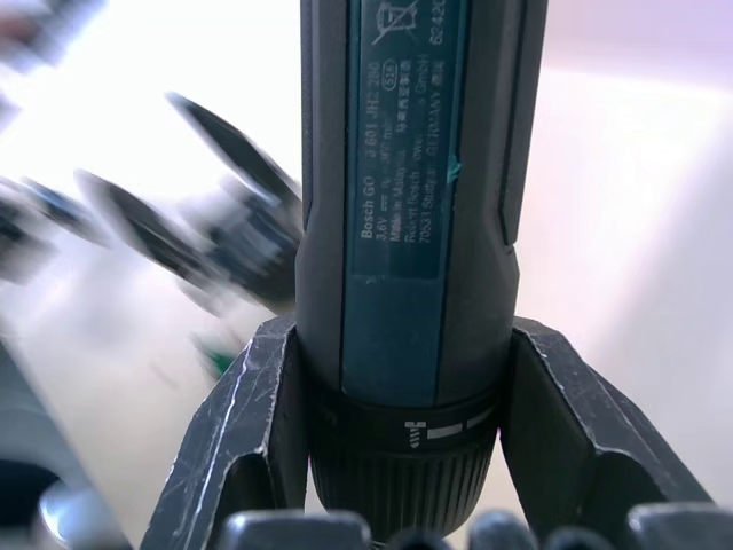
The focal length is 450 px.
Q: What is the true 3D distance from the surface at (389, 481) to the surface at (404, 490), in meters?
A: Roughly 0.003 m.
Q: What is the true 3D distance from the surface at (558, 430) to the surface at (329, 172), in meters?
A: Roughly 0.048 m.
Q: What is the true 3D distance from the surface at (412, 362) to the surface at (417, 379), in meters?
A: Roughly 0.003 m.
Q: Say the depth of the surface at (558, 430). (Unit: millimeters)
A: It's roughly 62 mm from the lens.
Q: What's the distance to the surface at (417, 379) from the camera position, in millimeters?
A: 67 mm or so.
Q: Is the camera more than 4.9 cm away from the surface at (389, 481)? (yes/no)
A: Yes.
